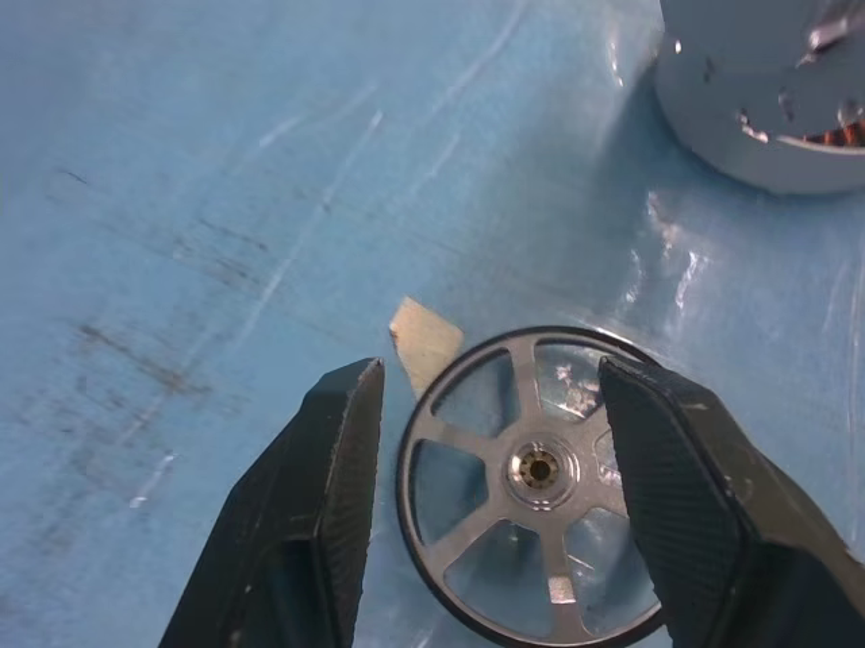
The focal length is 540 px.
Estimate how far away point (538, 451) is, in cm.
16.1
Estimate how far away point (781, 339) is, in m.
0.169
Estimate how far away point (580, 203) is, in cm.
18.9
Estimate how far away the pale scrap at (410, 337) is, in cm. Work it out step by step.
Physical span ≈ 2.5 cm
Endpoints: (391, 320), (444, 368)
Apparent span = sqrt((444 - 391)^2 + (368 - 320)^2) = 72 px
Depth = focal length * physical span / apparent span = 540 * 2.5 / 72 = 18.8 cm
